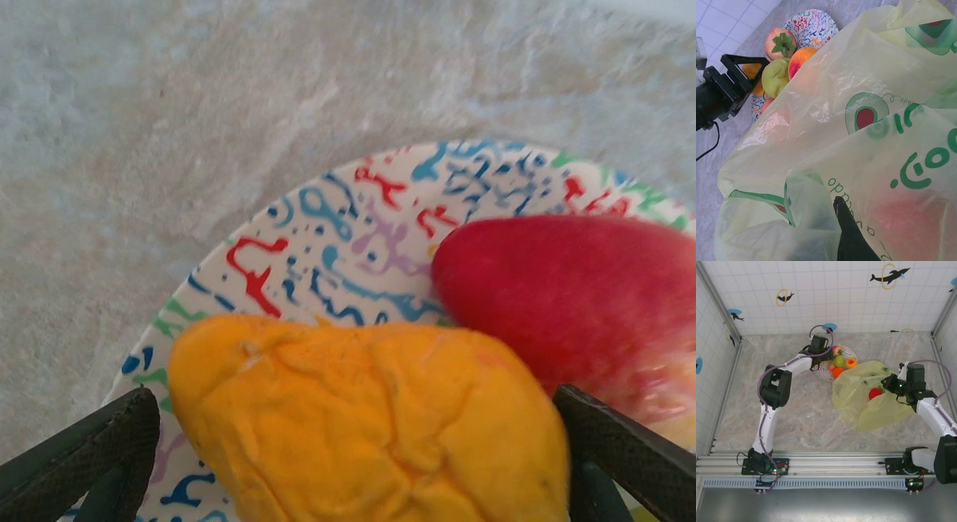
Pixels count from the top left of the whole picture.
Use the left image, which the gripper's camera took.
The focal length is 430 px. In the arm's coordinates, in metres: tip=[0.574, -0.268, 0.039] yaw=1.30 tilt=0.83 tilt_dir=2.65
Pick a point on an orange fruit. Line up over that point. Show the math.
Orange fruit: pixel (370, 435)
Spot straight below the gripper: (352, 409)
Error right in the picture ≈ -0.005 m (measured parallel to the ground, though from here the point appears right of the landing spot)
Error up in the picture ≈ -0.004 m
Picture right, in the arm's axes = (cos(yaw), sin(yaw)) = (cos(1.30), sin(1.30)) = (0.267, 0.964)
Picture up, in the arm's axes = (-sin(yaw), cos(yaw)) = (-0.964, 0.267)
Move = error right × picture right + error up × picture up = -0.005 × (0.267, 0.964) + (-0.004) × (-0.964, 0.267) = (0.003, -0.006) m
Goal = tip + move = (0.574, -0.268) + (0.003, -0.006) = (0.577, -0.274) m
Distance to move = √(0.003² + (-0.006)²) = 0.007 m
Lined up before moving (within 0.02 m)? 0.007 < 0.02, so yes
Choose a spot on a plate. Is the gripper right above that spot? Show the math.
Plate: pixel (326, 234)
Spot straight below the gripper: (352, 409)
Error right in the picture ≈ -0.003 m
Error up in the picture ≈ 0.051 m
Picture right, in the arm's axes = (cos(yaw), sin(yaw)) = (cos(1.30), sin(1.30)) = (0.267, 0.964)
Picture up, in the arm's axes = (-sin(yaw), cos(yaw)) = (-0.964, 0.267)
Move = error right × picture right + error up × picture up = -0.003 × (0.267, 0.964) + 0.051 × (-0.964, 0.267) = (-0.050, 0.011) m
Goal = tip + move = (0.574, -0.268) + (-0.050, 0.011) = (0.524, -0.257) m
Distance to move = √((-0.050)² + 0.011²) = 0.051 m
Lined up (within 0.02 m)? 0.051 ≥ 0.02, so no
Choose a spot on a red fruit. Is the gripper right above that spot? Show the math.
Red fruit: pixel (565, 299)
Spot straight below the gripper: (352, 409)
Error right in the picture ≈ 0.047 m
Error up in the picture ≈ 0.024 m
Picture right, in the arm's axes = (cos(yaw), sin(yaw)) = (cos(1.30), sin(1.30)) = (0.267, 0.964)
Picture up, in the arm's axes = (-sin(yaw), cos(yaw)) = (-0.964, 0.267)
Move = error right × picture right + error up × picture up = 0.047 × (0.267, 0.964) + 0.024 × (-0.964, 0.267) = (-0.011, 0.052) m
Goal = tip + move = (0.574, -0.268) + (-0.011, 0.052) = (0.563, -0.216) m
Distance to move = √((-0.011)² + 0.052²) = 0.053 m
Lined up (within 0.02 m)? 0.053 ≥ 0.02, so no
